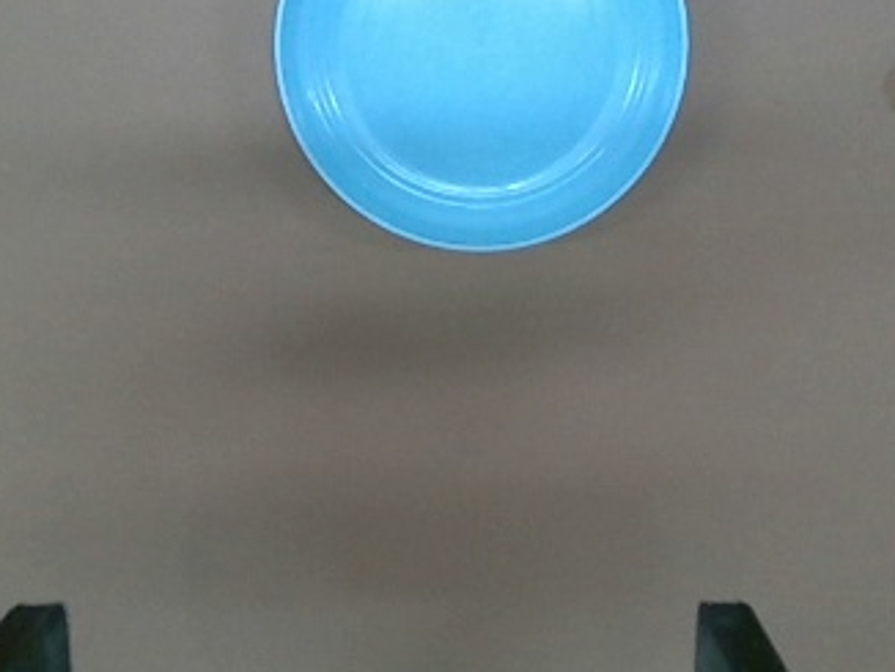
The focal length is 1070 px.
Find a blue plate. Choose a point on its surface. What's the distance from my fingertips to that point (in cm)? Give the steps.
Where the fingertips would meet: at (386, 625), depth ≈ 16.4 cm
Blue plate: at (484, 20), depth ≈ 52.2 cm
Forward = object depth − fingertip depth = 52.2 − 16.4 = 35.8 cm
Right of the fingertips ≈ 2.6 cm
Down from the fingertips ≈ -16.2 cm
Straight-line distance = √(forward² + right² + down²) = √(35.8² + 2.6² + (-16.2)²) = 39.4 cm
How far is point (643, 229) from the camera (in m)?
0.556
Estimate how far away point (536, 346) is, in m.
0.571
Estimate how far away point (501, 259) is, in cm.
55.9
